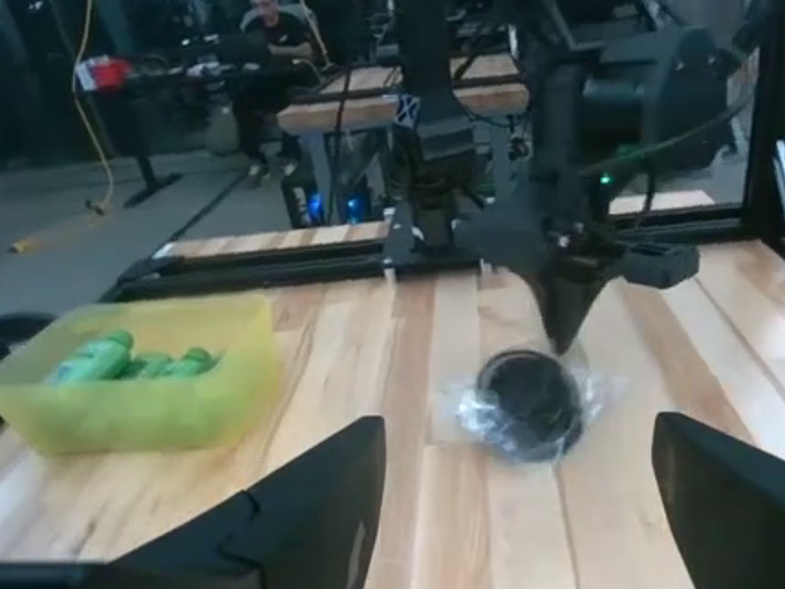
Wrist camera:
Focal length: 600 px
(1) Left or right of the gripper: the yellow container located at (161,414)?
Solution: I'm going with left.
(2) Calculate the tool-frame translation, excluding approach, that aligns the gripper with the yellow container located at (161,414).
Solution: Move 233 millimeters left and 146 millimeters down.
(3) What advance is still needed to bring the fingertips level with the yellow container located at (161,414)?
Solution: Estimated 279 millimeters.
